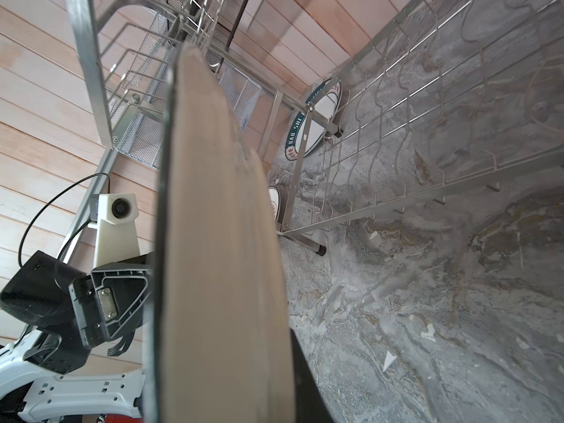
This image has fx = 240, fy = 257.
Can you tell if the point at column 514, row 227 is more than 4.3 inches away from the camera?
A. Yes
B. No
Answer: A
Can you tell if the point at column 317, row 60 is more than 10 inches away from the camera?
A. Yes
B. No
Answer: A
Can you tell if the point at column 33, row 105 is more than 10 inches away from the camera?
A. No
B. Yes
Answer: B
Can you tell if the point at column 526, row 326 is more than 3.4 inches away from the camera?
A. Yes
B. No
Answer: A
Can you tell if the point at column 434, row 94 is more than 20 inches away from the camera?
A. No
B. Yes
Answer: A
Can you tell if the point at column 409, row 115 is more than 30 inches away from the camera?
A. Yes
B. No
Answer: B
